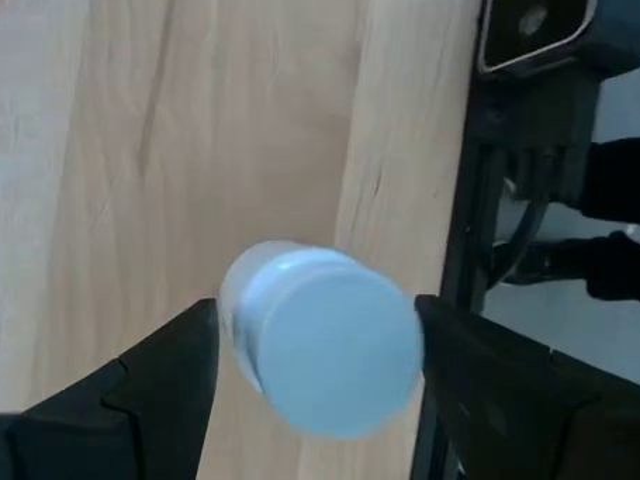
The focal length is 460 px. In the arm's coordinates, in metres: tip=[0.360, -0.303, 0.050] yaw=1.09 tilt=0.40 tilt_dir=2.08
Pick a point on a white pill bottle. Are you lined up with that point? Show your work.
White pill bottle: pixel (320, 341)
Going straight down, the gripper lands at: (312, 310)
Error right in the image ~ -0.004 m
Error up in the image ~ -0.002 m
Image right, in the arm's axes = (cos(yaw), sin(yaw)) = (cos(1.09), sin(1.09)) = (0.462, 0.887)
Image up, in the arm's axes = (-sin(yaw), cos(yaw)) = (-0.887, 0.462)
Move = error right * image right + error up * image up = -0.004 * (0.462, 0.887) + (-0.002) * (-0.887, 0.462) = (0.000, -0.004) m
New position = tip + move = (0.360, -0.303) + (0.000, -0.004) = (0.360, -0.307) m
Length of the move = sqrt(0.000**2 + (-0.004)**2) = 0.004 m
Lined up (within 0.02 m)? 0.004 < 0.02, so yes
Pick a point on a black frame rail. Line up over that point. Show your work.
Black frame rail: pixel (522, 185)
Going straight down, the gripper lands at: (312, 310)
Error right in the image ~ 0.087 m
Error up in the image ~ 0.035 m
Image right, in the arm's axes = (cos(yaw), sin(yaw)) = (cos(1.09), sin(1.09)) = (0.462, 0.887)
Image up, in the arm's axes = (-sin(yaw), cos(yaw)) = (-0.887, 0.462)
Move = error right * image right + error up * image up = 0.087 * (0.462, 0.887) + 0.035 * (-0.887, 0.462) = (0.009, 0.093) m
New position = tip + move = (0.360, -0.303) + (0.009, 0.093) = (0.369, -0.210) m
Length of the move = sqrt(0.009**2 + 0.093**2) = 0.093 m
Lined up to begin with (within 0.02 m)? 0.093 >= 0.02, so no
